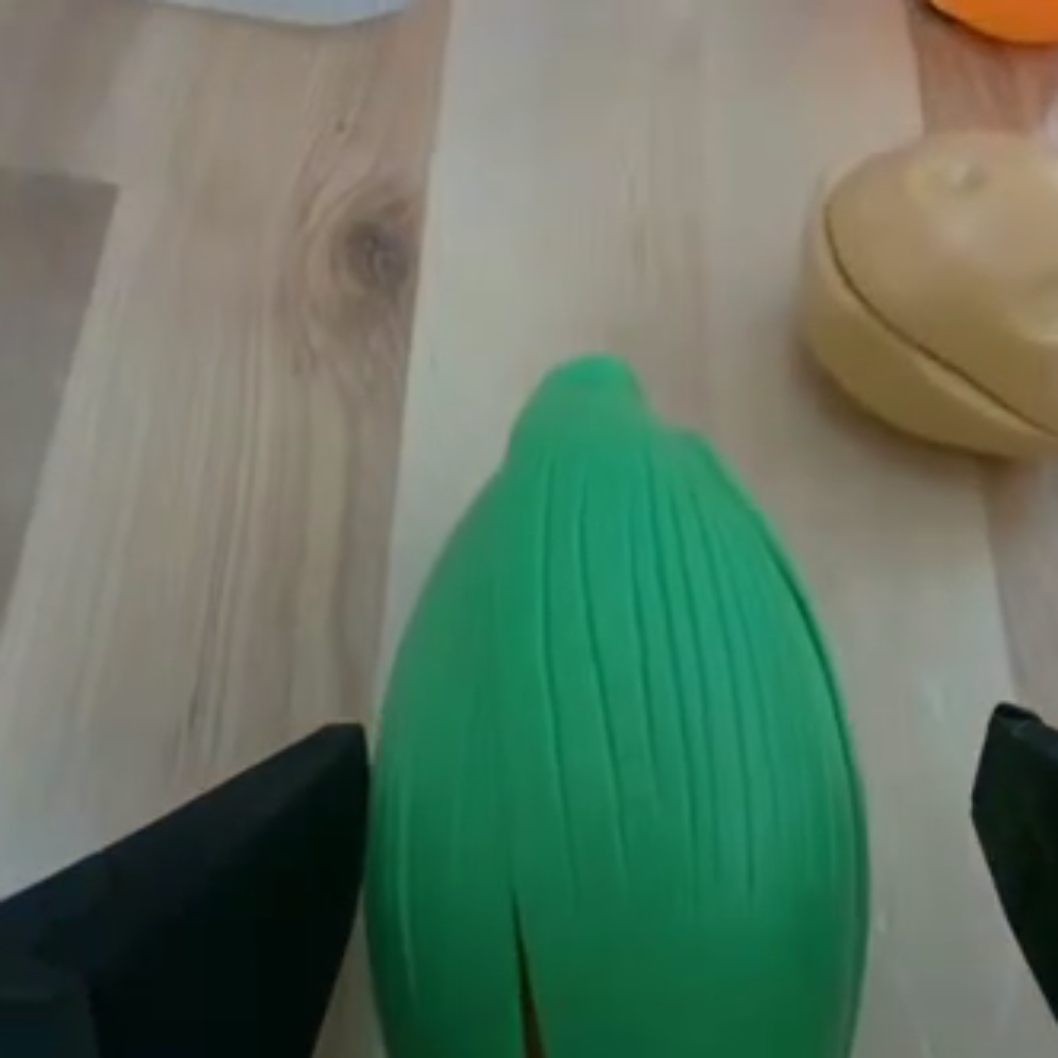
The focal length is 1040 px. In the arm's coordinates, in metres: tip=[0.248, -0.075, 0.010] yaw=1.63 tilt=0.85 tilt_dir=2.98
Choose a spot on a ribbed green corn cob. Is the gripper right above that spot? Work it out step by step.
Ribbed green corn cob: pixel (619, 814)
Going straight down, the gripper lands at: (666, 765)
Offset right in the image: about -0.011 m
Offset up in the image: about -0.010 m
Image right, in the arm's axes = (cos(yaw), sin(yaw)) = (cos(1.63), sin(1.63)) = (-0.059, 0.998)
Image up, in the arm's axes = (-sin(yaw), cos(yaw)) = (-0.998, -0.059)
Move = offset right * image right + offset up * image up = -0.011 * (-0.059, 0.998) + (-0.010) * (-0.998, -0.059) = (0.011, -0.010) m
Goal = tip + move = (0.248, -0.075) + (0.011, -0.010) = (0.259, -0.085) m
Distance to move = sqrt(0.011^2 + (-0.010)^2) = 0.015 m
Lined up (within 0.02 m)? 0.015 < 0.02, so yes
